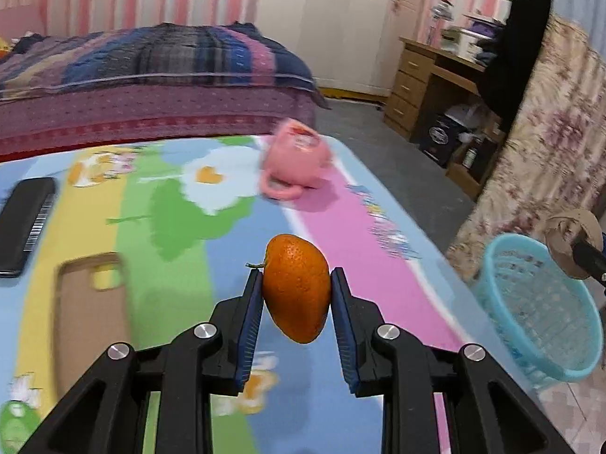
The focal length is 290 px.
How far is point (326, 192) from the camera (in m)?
0.374
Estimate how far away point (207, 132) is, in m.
1.036
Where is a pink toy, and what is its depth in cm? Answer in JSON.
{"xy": [299, 157], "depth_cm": 33.6}
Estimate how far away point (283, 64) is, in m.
1.007
